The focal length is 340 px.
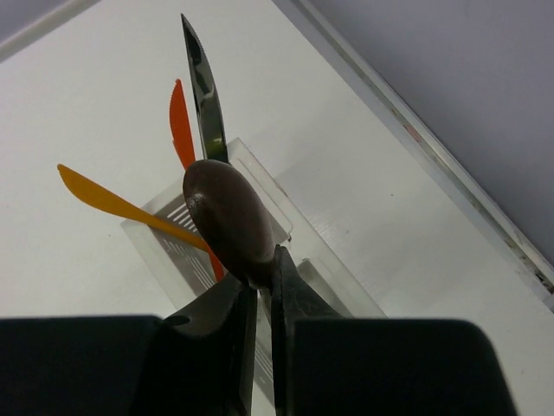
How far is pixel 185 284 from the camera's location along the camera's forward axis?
22.7cm

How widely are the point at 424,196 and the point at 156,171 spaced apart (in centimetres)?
29.8

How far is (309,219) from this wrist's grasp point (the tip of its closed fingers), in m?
0.219

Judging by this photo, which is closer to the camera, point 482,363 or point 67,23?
point 482,363

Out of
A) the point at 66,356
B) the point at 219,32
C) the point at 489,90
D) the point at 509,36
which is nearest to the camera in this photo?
the point at 66,356

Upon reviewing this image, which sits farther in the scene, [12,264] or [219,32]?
[219,32]

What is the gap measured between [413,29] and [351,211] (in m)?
0.199

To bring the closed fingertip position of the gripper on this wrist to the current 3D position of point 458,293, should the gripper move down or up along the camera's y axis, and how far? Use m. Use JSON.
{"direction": "down", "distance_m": 0.064}

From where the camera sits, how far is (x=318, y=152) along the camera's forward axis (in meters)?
0.383

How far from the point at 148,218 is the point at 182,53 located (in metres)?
0.279

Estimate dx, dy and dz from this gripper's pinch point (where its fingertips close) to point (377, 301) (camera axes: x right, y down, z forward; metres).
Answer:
(0.104, 0.071, 0.191)

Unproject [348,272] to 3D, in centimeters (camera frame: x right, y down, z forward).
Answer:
(4.7, 4.2, 22.9)

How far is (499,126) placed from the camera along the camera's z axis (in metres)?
0.333

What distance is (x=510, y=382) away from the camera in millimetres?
316

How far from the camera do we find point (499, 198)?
38.9 centimetres

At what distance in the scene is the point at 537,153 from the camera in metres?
0.316

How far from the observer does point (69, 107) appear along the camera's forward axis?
415 millimetres

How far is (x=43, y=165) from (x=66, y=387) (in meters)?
0.456

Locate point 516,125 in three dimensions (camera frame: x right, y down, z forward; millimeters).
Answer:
(223, -80, 317)

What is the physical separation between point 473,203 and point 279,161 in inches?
8.69

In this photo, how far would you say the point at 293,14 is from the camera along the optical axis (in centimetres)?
44.6

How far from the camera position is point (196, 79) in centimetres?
19.7

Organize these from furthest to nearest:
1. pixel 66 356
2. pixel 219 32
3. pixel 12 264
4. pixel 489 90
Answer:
pixel 219 32
pixel 12 264
pixel 489 90
pixel 66 356

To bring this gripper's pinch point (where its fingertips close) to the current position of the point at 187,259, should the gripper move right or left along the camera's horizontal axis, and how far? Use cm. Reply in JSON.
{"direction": "left", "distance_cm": 6.5}

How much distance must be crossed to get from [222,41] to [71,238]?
29.4 centimetres

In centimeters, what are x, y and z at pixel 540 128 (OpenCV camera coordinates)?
(23.0, -7.2, 29.7)
